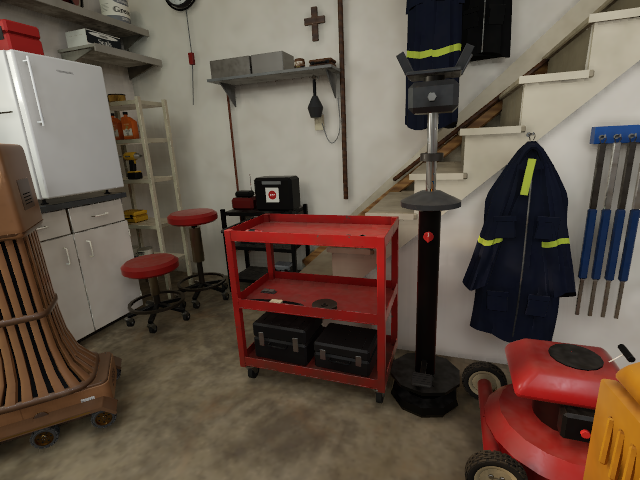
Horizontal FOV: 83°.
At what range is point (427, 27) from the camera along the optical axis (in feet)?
6.897

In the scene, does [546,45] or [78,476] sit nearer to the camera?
[78,476]

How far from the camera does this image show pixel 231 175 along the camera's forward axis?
3176mm

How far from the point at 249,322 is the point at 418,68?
197.1 centimetres

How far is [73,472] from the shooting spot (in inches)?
55.54

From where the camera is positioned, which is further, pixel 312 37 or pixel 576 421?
pixel 312 37

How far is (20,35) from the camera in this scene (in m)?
1.937

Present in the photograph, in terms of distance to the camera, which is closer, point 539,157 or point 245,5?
point 539,157

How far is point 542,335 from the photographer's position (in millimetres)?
1703

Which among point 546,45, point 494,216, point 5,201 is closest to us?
point 5,201

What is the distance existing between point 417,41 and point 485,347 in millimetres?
1785

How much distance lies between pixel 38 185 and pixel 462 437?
247.8 centimetres

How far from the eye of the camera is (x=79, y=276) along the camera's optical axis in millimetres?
2272

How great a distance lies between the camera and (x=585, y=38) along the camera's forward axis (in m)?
1.539

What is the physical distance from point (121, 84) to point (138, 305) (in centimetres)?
193.6

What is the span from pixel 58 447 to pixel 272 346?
97.5 cm

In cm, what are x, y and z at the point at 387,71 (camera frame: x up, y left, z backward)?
(117.8, -47.2, -253.7)

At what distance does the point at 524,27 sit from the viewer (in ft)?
7.269

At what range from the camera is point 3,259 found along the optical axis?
139.1 cm

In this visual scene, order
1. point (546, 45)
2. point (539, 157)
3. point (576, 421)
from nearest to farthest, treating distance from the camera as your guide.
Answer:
point (576, 421) → point (539, 157) → point (546, 45)

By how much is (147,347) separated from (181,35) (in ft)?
8.084

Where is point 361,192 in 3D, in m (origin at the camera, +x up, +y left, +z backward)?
(0.370, -0.323, -2.826)

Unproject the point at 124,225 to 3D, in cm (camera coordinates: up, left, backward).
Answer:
(10.3, 138.4, -256.9)
